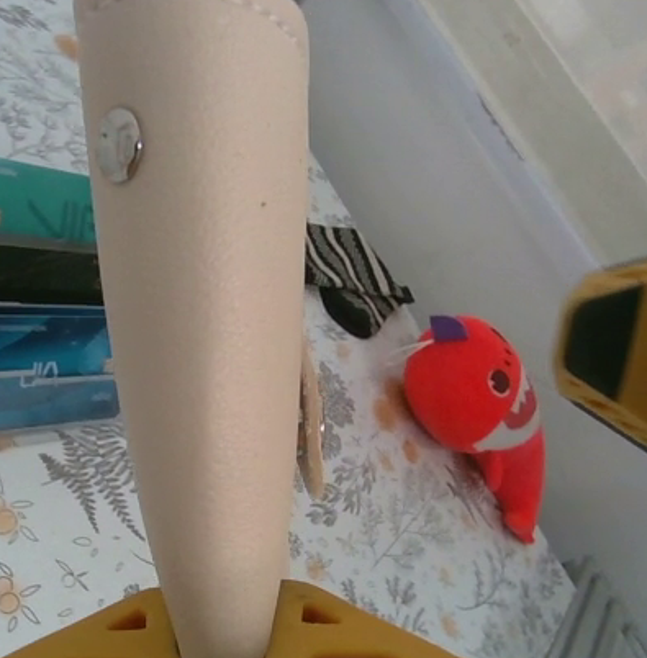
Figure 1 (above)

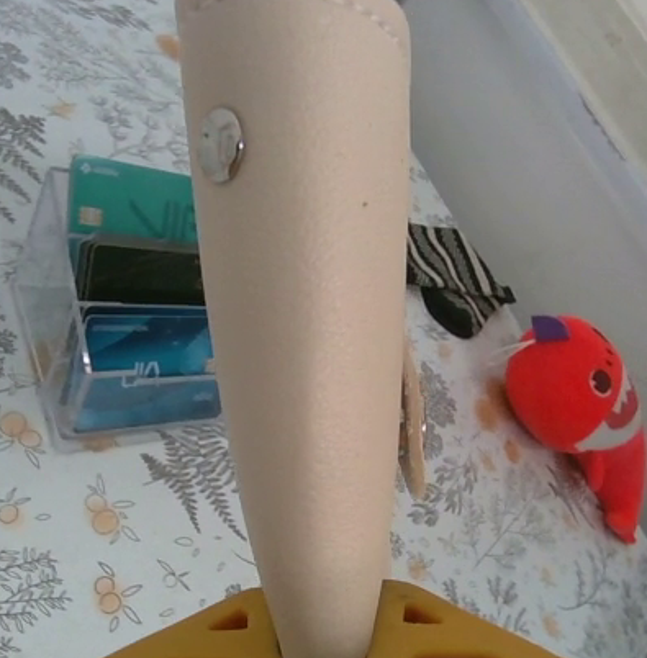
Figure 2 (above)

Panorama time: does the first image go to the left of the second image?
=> no
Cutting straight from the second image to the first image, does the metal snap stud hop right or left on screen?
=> left
